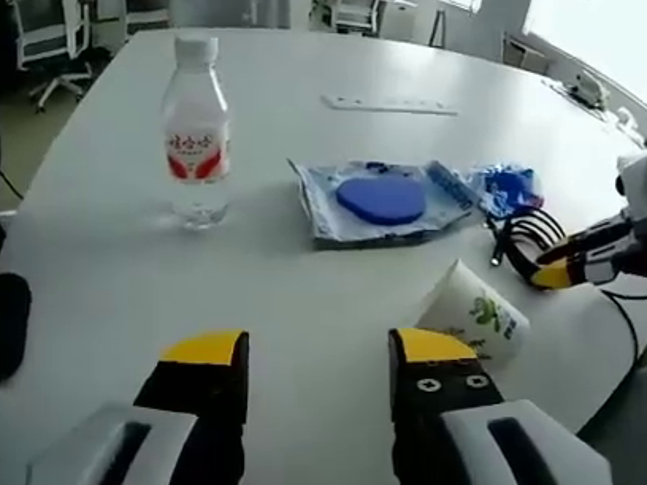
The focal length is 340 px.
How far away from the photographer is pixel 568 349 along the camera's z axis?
26.6cm

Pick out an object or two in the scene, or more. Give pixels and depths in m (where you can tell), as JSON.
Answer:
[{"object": "blue tissue pack", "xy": [508, 189], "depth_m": 0.431}, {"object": "paper cup", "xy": [476, 316], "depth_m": 0.222}, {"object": "clear water bottle", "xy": [197, 149]}, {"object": "long white strip", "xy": [387, 105], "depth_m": 0.583}, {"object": "white round table", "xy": [279, 62], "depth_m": 0.671}, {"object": "blue disc", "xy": [381, 200], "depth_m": 0.366}]

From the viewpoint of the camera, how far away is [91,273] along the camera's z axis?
245mm

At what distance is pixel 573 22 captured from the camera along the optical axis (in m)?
1.69

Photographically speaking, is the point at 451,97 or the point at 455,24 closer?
the point at 451,97

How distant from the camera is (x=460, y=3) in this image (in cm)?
271.8

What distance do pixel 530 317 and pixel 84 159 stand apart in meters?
0.55

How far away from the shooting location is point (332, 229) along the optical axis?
325mm

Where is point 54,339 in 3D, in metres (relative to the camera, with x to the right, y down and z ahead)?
(-0.209, 0.089, 0.195)

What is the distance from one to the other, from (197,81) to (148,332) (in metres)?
0.19

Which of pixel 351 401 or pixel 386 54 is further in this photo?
pixel 386 54

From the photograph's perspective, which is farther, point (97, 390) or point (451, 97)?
point (451, 97)

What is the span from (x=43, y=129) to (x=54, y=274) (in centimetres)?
217.2

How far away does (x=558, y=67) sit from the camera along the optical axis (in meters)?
1.93

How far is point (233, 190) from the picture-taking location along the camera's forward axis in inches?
13.85

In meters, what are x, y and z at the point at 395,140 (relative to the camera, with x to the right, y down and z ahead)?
(0.113, -0.156, 0.494)

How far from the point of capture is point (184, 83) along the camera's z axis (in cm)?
20.7

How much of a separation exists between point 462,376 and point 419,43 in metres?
4.12
